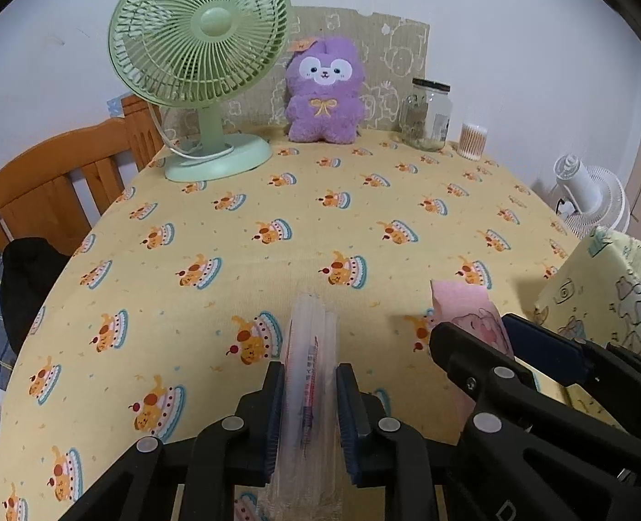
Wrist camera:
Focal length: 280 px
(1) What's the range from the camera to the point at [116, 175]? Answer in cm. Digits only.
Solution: 51.0
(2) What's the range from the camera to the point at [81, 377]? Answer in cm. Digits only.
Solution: 13.0
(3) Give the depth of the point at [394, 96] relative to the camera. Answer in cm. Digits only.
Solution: 51.4
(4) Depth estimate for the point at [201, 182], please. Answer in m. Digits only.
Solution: 0.345
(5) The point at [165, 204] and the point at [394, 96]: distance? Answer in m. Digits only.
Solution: 0.491
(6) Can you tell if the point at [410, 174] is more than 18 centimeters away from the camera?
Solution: Yep
